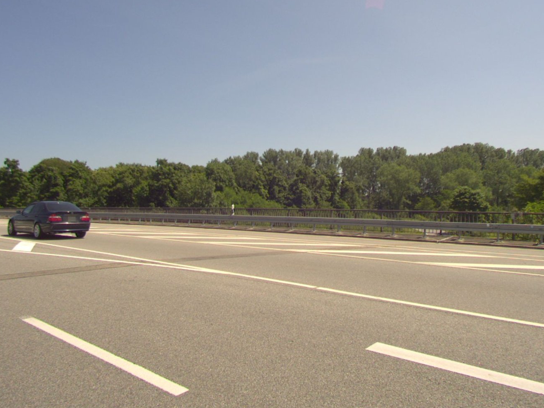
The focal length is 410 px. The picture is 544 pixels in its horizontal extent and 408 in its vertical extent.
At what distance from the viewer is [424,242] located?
1586 centimetres

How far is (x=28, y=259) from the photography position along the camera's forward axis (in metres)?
10.3

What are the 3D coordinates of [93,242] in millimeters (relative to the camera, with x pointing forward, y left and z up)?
(15153, 6479, -1345)

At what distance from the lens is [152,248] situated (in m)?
12.9

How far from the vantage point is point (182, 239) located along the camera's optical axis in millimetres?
16498

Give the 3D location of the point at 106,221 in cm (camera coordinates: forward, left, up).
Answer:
(1513, 601, -61)

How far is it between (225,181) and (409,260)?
60797mm

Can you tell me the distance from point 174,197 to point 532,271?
2667 inches

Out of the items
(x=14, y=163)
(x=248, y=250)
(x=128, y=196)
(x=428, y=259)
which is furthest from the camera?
(x=128, y=196)

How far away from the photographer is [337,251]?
12.2m

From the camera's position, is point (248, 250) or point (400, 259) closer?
point (400, 259)

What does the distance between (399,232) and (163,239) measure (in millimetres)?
10085

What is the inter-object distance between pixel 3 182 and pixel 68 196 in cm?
1035

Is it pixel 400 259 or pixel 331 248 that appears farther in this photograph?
pixel 331 248

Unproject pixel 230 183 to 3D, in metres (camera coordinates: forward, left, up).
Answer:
(70.81, 7.05, 3.39)

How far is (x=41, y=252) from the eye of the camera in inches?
459

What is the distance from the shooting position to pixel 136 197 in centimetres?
6497

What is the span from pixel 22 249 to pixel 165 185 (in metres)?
51.8

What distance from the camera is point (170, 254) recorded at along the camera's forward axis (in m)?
11.5

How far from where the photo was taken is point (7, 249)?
12424 mm

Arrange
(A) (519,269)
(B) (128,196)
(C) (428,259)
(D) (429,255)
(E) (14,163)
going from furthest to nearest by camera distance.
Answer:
(B) (128,196) → (E) (14,163) → (D) (429,255) → (C) (428,259) → (A) (519,269)

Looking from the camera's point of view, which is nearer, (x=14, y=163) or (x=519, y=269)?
(x=519, y=269)

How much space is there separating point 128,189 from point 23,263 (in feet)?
215
